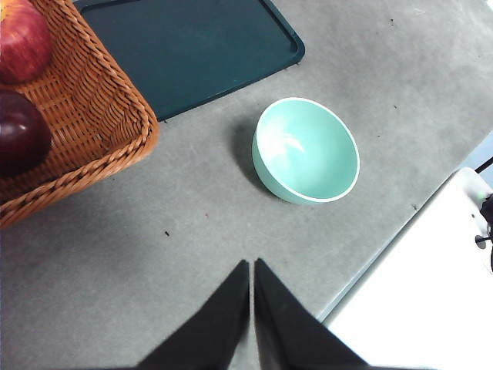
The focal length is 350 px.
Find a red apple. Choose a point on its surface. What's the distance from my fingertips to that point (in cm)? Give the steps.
Where the fingertips would meet: at (255, 269), depth ≈ 12.3 cm
Red apple: at (25, 131), depth ≈ 25.3 cm
Forward = object depth − fingertip depth = 25.3 − 12.3 = 13.0 cm
Right of the fingertips ≈ -16.5 cm
Down from the fingertips ≈ -6.9 cm
Total distance = √(forward² + right² + down²) = √(13.0² + (-16.5)² + (-6.9)²) = 22.1 cm
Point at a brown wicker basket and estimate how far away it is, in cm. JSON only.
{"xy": [102, 122], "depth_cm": 32.4}
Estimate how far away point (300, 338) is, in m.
0.07
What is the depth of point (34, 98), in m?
0.32
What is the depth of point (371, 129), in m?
0.49
